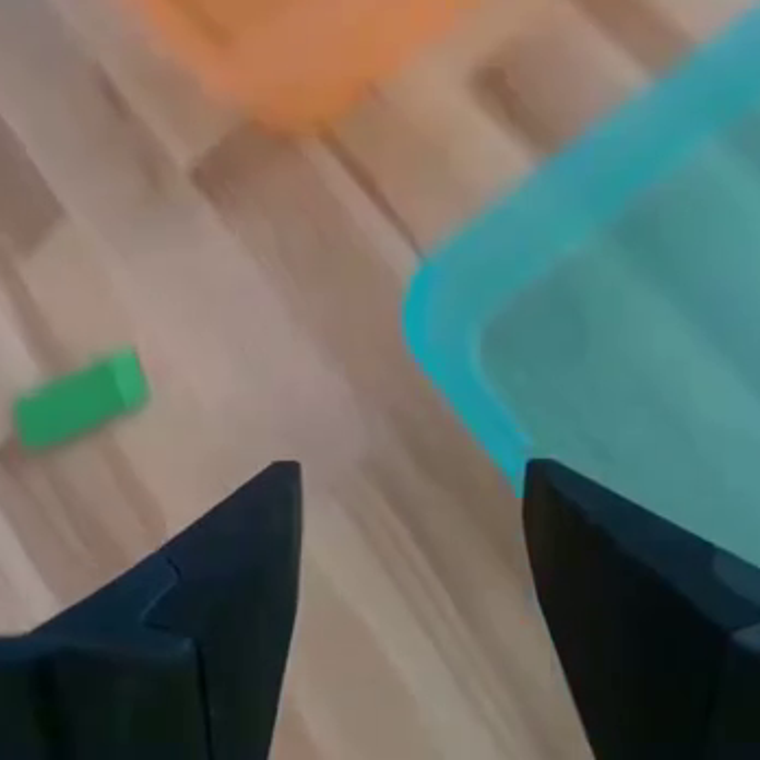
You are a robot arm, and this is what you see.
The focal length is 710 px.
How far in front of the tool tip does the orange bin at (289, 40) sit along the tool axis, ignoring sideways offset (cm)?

17.9

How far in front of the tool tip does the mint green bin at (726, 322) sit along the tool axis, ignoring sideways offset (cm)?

10.5

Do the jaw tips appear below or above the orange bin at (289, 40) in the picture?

below

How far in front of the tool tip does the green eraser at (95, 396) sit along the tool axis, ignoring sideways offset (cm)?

13.3

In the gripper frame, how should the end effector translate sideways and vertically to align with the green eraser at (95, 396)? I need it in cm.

left: 10.3 / down: 4.1

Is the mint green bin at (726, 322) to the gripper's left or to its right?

right

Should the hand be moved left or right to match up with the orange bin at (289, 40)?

left

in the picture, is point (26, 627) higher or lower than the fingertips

lower

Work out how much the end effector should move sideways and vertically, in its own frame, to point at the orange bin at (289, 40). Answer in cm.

left: 3.5 / up: 7.6

